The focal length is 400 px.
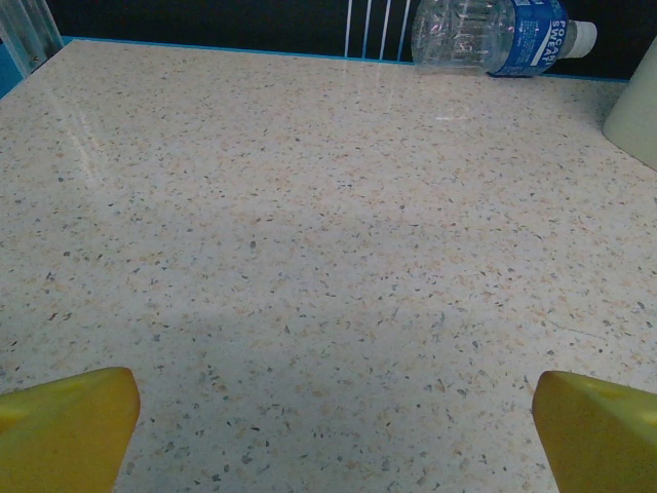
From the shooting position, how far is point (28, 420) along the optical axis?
6.7cm

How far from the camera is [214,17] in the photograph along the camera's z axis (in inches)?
15.74

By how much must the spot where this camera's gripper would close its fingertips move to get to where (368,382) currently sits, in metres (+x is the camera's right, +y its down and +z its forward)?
(0.016, 0.025, 0.081)

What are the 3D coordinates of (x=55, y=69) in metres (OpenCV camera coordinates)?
(-0.240, -0.155, 0.348)

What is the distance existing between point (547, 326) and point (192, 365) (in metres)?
0.17

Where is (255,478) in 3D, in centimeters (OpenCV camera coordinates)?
(-2.7, 8.6, 14.7)

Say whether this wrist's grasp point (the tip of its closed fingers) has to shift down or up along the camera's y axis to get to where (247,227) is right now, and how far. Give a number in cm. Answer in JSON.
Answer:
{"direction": "up", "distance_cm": 4.5}

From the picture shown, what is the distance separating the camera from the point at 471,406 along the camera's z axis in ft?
0.56

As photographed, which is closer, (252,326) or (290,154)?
(252,326)

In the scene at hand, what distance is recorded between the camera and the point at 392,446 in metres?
0.16

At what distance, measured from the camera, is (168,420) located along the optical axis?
15.9 cm

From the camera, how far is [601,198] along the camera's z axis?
0.27 meters

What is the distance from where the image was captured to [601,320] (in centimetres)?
20.2

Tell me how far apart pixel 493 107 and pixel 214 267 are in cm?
27.2

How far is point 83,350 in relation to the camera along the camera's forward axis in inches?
6.96

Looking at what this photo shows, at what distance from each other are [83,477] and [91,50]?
0.42 metres

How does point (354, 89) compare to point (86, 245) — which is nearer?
point (86, 245)

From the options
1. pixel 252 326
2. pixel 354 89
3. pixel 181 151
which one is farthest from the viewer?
pixel 354 89

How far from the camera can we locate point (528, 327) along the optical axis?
0.20 m

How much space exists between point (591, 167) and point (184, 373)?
0.30m

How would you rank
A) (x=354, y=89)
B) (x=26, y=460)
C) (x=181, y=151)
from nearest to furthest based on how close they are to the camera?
(x=26, y=460) < (x=181, y=151) < (x=354, y=89)

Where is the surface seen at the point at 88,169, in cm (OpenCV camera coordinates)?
(-15.7, -5.0, 25.9)

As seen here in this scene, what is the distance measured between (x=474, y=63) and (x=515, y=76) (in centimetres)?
5.0

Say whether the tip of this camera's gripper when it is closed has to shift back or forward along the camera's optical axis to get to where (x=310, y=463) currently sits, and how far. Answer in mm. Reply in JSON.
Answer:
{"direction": "forward", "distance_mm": 59}

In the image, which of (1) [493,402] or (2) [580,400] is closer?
(2) [580,400]

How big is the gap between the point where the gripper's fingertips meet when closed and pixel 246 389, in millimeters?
89

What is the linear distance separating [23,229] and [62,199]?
28 millimetres
